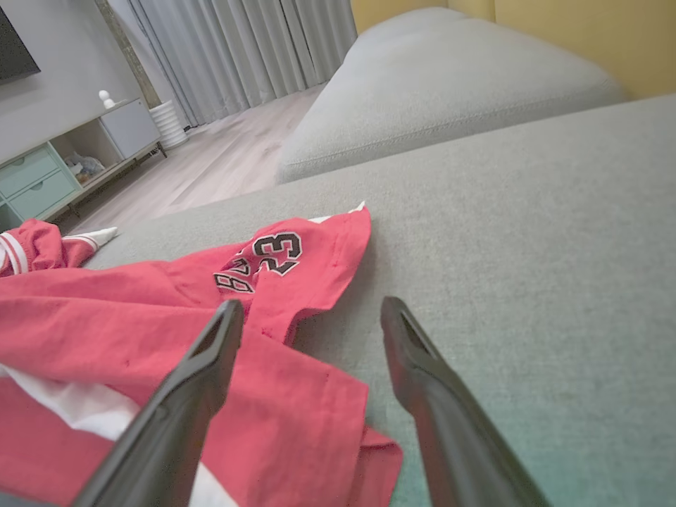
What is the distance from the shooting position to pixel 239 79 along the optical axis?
139.82 inches

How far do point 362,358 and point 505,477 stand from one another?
114 millimetres

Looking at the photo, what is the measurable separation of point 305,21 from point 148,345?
12.396ft

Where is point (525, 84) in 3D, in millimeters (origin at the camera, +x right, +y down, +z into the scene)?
(274, -247, 548)

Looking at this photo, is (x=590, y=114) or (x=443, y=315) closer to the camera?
(x=443, y=315)

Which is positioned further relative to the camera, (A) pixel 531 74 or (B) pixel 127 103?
(B) pixel 127 103

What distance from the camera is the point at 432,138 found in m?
0.57

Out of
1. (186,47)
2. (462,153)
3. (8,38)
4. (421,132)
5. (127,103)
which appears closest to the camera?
(462,153)

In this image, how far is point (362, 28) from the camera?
2.69 meters

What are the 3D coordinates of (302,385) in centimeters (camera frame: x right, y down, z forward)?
(-1.4, 5.3, 13.6)

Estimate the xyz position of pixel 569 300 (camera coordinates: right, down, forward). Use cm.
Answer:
(10.4, 2.1, 16.2)

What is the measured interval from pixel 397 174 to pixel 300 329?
0.19 metres

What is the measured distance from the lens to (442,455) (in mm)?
64

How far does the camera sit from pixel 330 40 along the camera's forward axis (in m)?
3.31

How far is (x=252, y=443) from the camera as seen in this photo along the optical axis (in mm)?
118

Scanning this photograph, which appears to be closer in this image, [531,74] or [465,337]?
[465,337]

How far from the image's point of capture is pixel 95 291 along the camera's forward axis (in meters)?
0.17

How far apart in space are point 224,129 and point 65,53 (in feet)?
4.17

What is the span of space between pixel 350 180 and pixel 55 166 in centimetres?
236.5

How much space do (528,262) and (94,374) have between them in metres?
0.21

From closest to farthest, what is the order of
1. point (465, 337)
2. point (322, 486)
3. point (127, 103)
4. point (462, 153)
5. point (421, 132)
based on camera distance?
1. point (322, 486)
2. point (465, 337)
3. point (462, 153)
4. point (421, 132)
5. point (127, 103)

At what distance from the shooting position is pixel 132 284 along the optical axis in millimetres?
177

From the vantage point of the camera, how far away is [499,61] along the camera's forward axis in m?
0.65
